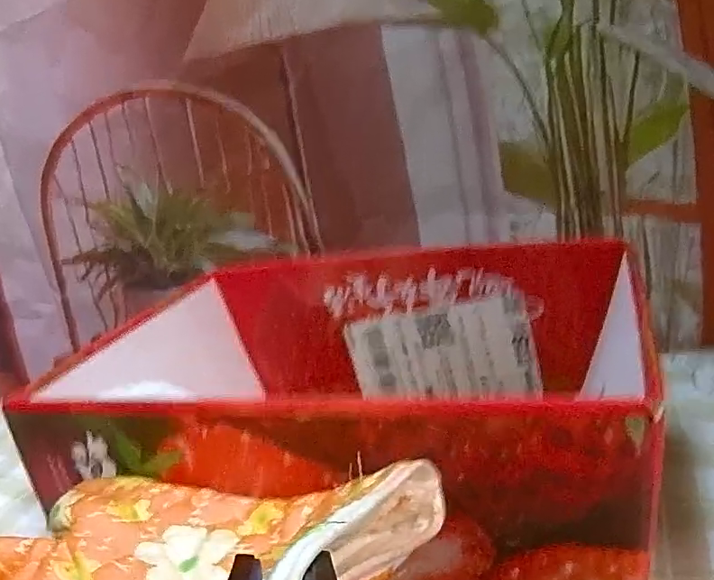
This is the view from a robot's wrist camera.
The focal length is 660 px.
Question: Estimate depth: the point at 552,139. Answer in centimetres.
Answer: Approximately 62.0cm.

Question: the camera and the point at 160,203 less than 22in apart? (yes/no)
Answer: No.

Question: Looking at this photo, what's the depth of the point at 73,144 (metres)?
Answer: Maybe 0.823m.

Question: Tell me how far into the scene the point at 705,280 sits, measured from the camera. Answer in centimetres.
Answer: Looks like 59.7cm.

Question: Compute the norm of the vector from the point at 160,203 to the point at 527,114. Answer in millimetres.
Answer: About 448mm.

